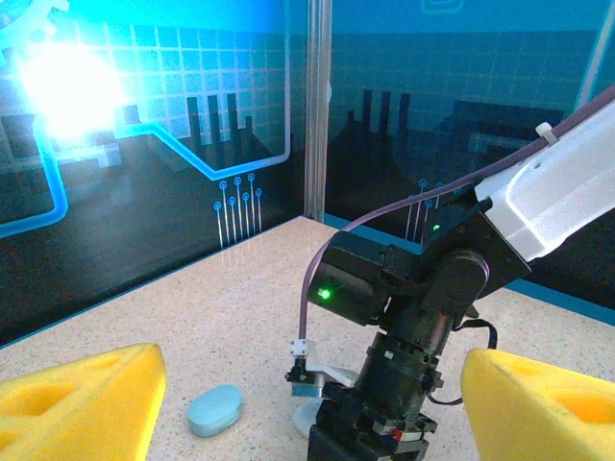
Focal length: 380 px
Q: Give me the range from the camera to pixel column 275, row 364. Tell me briefly.
A: 0.482 meters or so.
Q: Which one is farther, camera-wise: the light blue case at column 213, row 410 or pixel column 576, row 86? Tell me briefly.
A: The more distant is pixel column 576, row 86.
Q: Pixel column 172, row 211 or pixel column 1, row 300, which one's closer? Tell me briefly.
A: Pretty sure it's pixel column 1, row 300.
Q: How far is pixel column 1, row 300 from the light blue case at column 213, row 410? Tell me briefly.
A: roughly 0.356 meters
Q: Depth reading at pixel column 74, row 34? Tell me briefly.
A: 0.488 meters, roughly.
Q: What's the range from the camera to pixel column 159, row 154? Tell me briefly.
A: 0.624 meters.
Q: How far is pixel column 275, row 364 away from pixel column 86, row 25? Tell me briefly.
A: Estimated: 0.515 meters.
